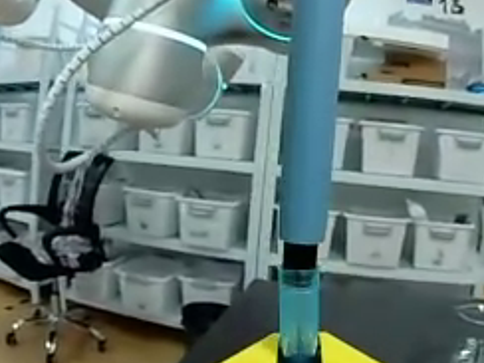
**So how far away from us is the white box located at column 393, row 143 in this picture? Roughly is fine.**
6 ft

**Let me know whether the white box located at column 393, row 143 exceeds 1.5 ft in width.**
no

